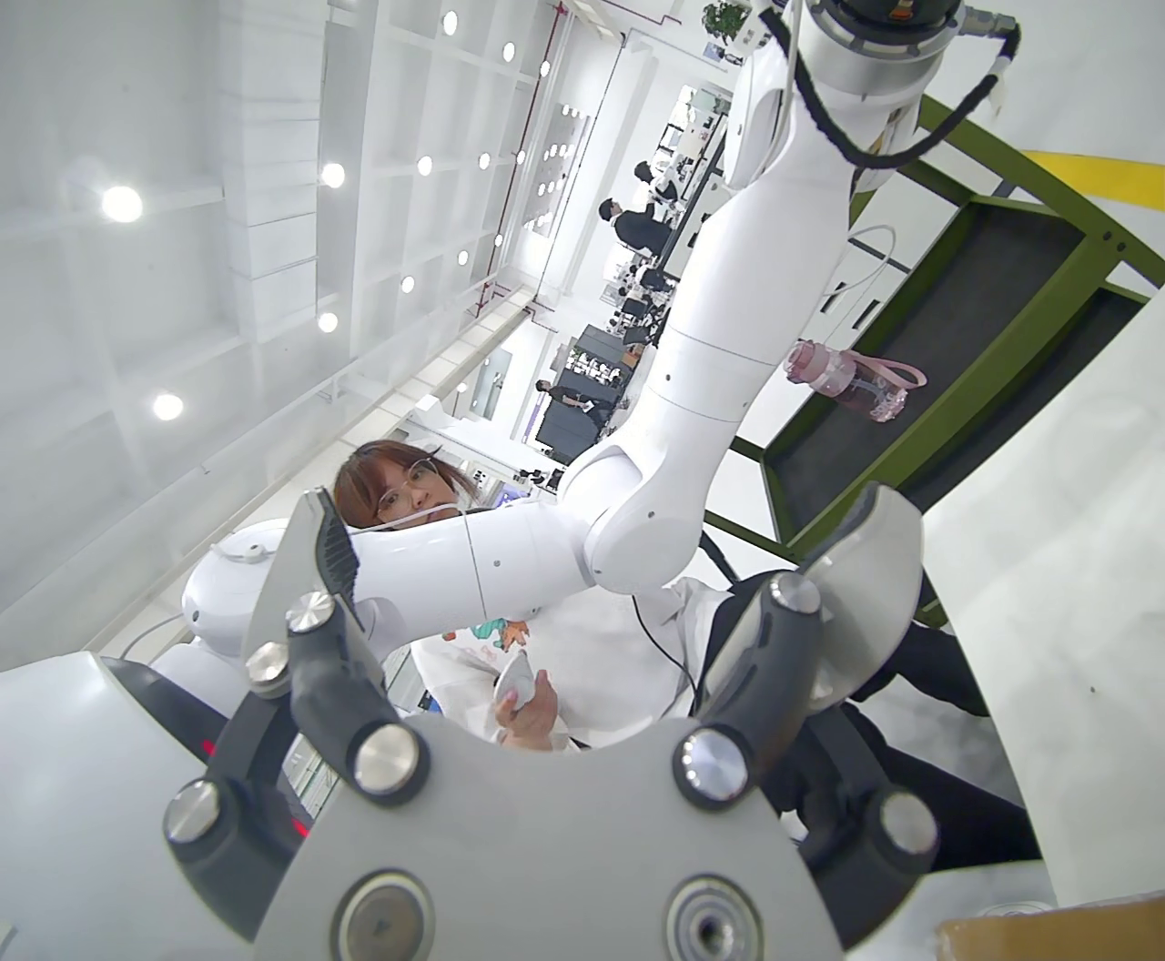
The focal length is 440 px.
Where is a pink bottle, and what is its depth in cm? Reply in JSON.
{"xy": [867, 385], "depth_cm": 72.1}
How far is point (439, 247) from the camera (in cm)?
577.1
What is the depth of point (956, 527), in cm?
34.4
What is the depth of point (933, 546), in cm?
36.0
